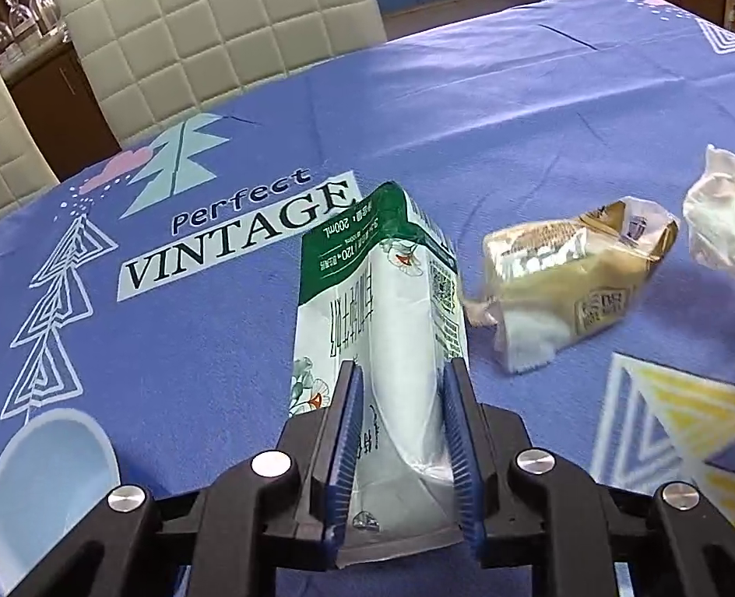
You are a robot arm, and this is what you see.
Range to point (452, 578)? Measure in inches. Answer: Around 5.5 inches
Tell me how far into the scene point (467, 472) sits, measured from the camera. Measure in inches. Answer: Around 3.2 inches
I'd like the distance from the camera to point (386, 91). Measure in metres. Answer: Around 0.347 metres
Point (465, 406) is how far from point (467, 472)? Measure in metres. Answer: Around 0.019 metres
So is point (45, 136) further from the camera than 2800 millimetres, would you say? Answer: No
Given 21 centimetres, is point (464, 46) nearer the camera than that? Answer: No
